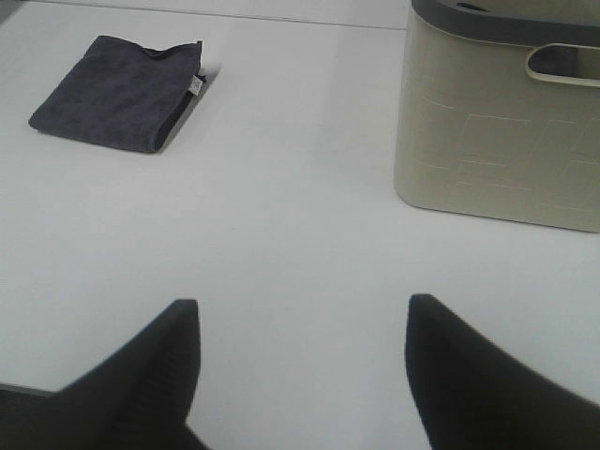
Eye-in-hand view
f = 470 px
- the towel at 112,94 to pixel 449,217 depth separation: 9.2 cm
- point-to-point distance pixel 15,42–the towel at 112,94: 22.4 cm
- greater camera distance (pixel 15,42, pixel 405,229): pixel 15,42
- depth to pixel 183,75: 57.5 cm
